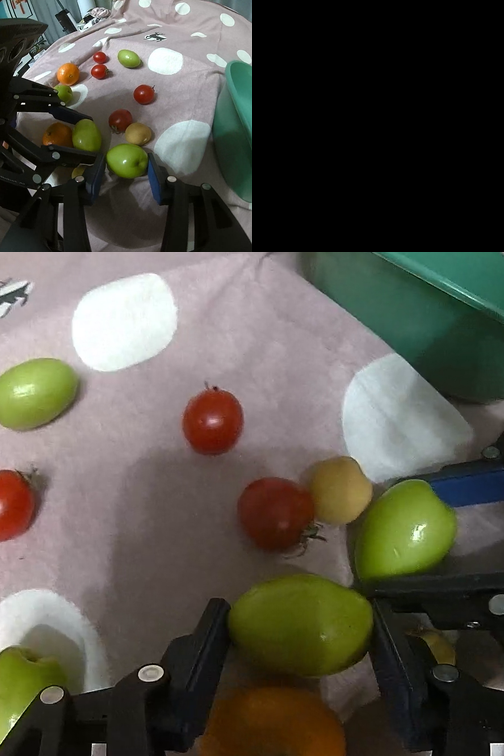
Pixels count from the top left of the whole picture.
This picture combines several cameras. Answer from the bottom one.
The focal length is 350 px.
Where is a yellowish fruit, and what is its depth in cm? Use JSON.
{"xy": [340, 490], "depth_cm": 13.2}
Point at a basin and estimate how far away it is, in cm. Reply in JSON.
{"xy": [444, 308], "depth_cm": 13.1}
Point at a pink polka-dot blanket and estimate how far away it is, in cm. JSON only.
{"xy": [189, 316], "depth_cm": 18.5}
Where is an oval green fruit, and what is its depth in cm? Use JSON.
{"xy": [300, 625], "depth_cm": 9.4}
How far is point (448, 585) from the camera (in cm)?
10.2
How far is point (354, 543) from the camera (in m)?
0.145
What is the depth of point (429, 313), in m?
0.139
